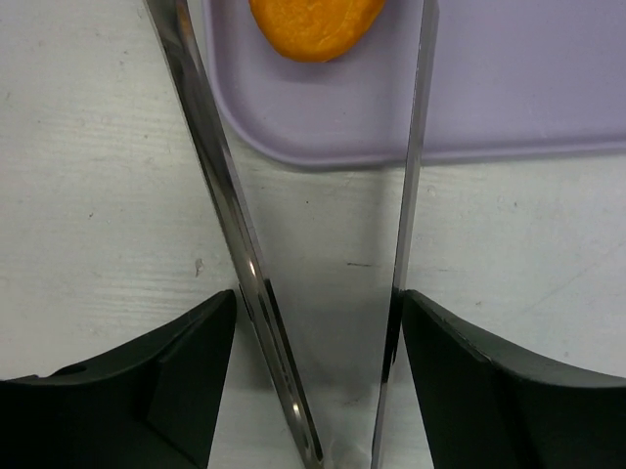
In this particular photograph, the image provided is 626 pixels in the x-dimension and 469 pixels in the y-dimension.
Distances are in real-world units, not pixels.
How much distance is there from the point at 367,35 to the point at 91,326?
156 millimetres

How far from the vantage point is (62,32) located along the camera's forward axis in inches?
5.52

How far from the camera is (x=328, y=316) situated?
0.510 feet

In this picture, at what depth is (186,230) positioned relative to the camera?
0.150 meters

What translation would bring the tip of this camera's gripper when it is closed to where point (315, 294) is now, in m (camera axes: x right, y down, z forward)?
(-0.001, 0.004, 0.005)

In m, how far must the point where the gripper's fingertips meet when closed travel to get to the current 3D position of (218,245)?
0.042

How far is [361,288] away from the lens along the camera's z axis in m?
0.155

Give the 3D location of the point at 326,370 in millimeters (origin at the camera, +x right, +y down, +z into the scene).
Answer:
(2, 54, 158)

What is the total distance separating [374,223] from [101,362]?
10.3 centimetres

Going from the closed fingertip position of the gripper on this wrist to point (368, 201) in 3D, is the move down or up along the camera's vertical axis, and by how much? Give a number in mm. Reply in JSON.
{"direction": "up", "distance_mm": 33}

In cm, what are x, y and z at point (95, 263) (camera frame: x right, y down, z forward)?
(-8.9, 0.9, 15.0)

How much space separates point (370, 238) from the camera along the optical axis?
0.152 metres

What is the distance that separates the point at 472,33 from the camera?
0.469 feet

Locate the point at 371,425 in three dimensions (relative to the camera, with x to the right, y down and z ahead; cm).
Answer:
(2.1, 7.8, 16.2)

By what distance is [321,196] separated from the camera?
0.150 metres

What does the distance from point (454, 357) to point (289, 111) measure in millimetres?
102

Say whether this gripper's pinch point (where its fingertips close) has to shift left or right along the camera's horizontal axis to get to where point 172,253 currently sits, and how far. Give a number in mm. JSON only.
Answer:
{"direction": "left", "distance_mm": 57}

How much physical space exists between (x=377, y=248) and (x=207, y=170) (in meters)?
0.072

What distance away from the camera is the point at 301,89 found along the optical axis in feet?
0.471

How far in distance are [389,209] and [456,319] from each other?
52mm

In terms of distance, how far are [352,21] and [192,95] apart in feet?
0.212

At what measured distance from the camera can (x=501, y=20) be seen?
0.143 m
